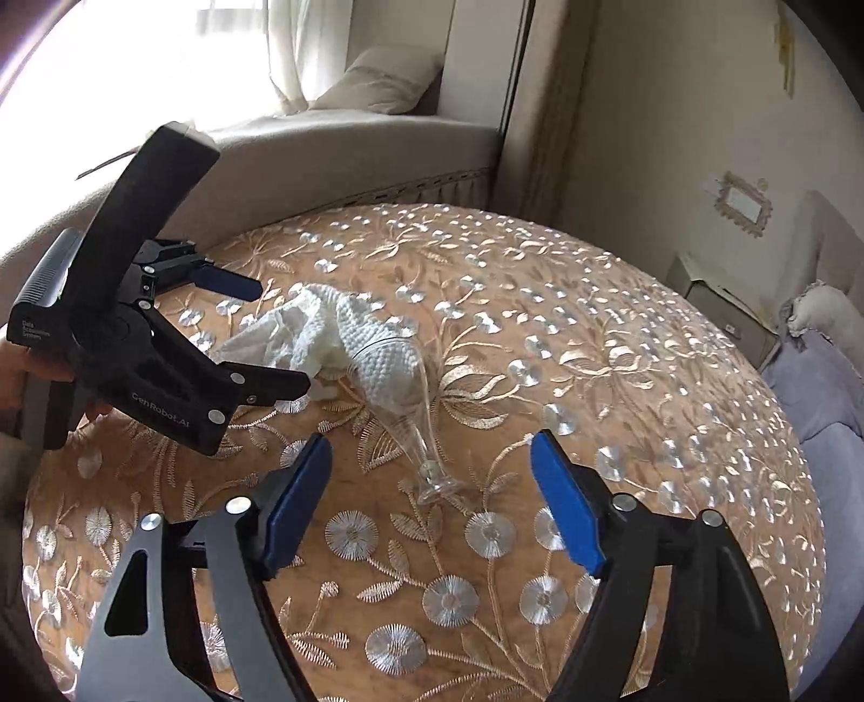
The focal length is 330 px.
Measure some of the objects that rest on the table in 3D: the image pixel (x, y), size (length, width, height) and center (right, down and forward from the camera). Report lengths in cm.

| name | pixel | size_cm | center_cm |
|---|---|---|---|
| clear glass | [389, 374] | [8.7, 3.8, 2.6] | [-1.1, 3.3, 17.1] |

